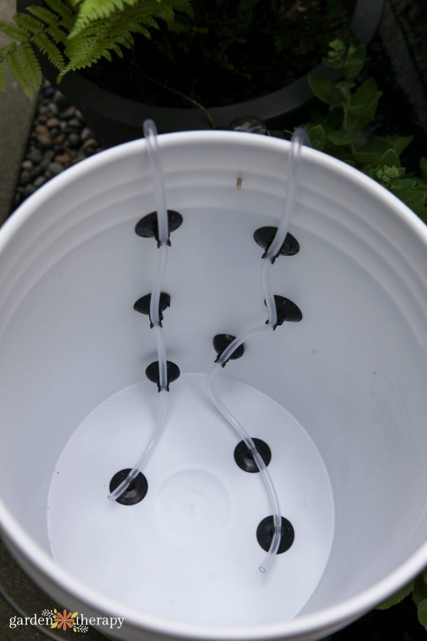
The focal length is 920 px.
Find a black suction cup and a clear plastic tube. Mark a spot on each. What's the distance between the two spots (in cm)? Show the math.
Black suction cup: pixel (152, 225), depth ≈ 70.4 cm
Clear plastic tube: pixel (250, 333), depth ≈ 79.3 cm
Offset across the image ≈ 11.5 cm
Depth offset = 79.3 − 70.4 = 8.9 cm
Total distance = √(offset across the image² + depth offset²) = √(11.5² + 8.9²) = 14.5 cm
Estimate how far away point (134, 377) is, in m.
0.852
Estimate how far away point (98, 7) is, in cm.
63.8
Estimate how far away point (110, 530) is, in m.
0.802
